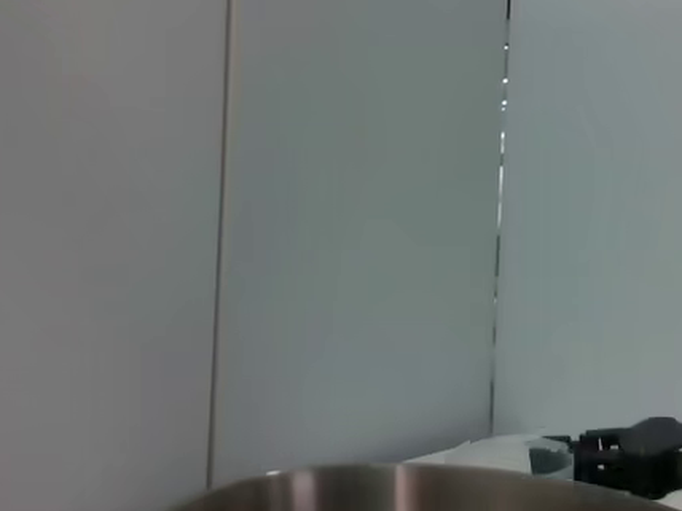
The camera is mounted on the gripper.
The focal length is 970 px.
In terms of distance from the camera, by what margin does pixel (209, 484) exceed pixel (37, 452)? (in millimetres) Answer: 104 mm
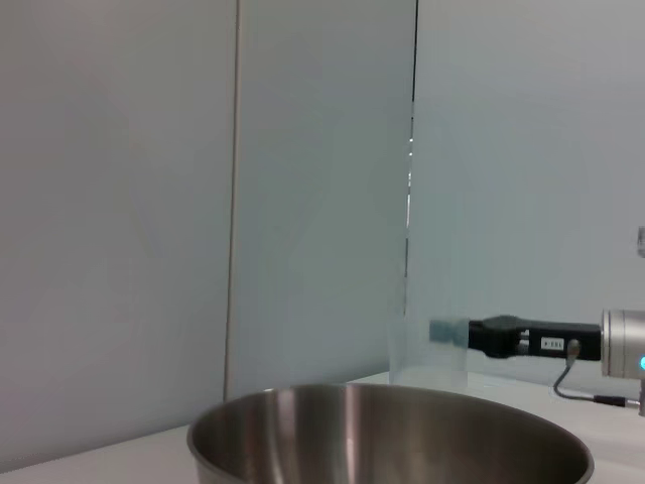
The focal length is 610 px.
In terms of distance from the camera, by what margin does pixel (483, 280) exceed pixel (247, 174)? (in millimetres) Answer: 209 mm
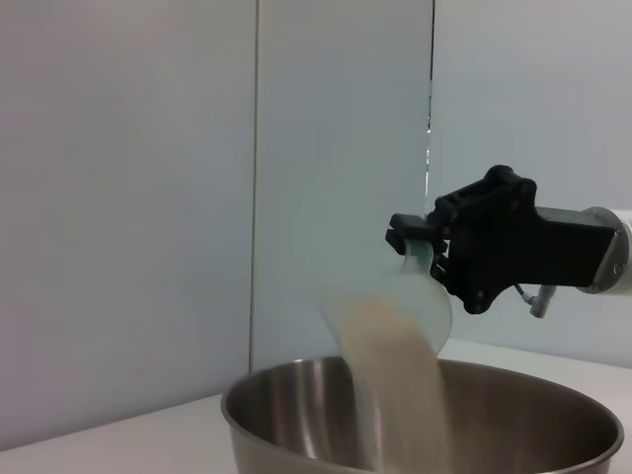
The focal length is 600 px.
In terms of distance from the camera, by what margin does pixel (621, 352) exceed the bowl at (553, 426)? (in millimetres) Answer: 416 mm
